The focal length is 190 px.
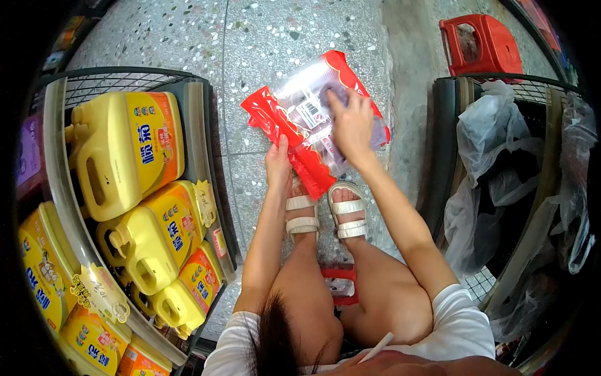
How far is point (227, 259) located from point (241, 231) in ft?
0.43

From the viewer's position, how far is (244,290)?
315mm

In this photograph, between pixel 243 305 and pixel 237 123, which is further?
pixel 237 123

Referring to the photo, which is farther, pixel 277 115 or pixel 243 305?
pixel 277 115

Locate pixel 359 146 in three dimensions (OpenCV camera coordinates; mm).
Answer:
(92, -81, 338)

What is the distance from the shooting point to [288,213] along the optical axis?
0.57m

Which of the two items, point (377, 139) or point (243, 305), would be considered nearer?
point (243, 305)

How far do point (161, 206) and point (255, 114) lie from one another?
0.28m

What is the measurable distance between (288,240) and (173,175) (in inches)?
17.68

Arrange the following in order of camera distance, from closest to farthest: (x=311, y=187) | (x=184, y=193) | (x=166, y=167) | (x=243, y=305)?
(x=243, y=305)
(x=166, y=167)
(x=184, y=193)
(x=311, y=187)

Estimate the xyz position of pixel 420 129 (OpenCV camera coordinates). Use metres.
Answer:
(0.356, -0.196, 0.517)

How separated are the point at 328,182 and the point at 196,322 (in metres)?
0.51

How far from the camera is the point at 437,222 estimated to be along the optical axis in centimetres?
51.9

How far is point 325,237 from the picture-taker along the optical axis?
672mm

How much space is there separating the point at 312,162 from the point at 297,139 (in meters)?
0.06

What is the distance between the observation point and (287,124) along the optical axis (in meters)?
0.39

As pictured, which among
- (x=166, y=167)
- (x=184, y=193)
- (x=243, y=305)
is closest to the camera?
(x=243, y=305)

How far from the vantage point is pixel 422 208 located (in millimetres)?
600

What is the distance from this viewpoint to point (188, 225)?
0.38m

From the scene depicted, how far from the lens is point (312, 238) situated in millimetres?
535

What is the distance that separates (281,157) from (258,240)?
0.18 metres

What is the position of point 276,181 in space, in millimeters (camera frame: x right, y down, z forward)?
(-68, -20, 390)

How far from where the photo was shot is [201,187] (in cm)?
42.4
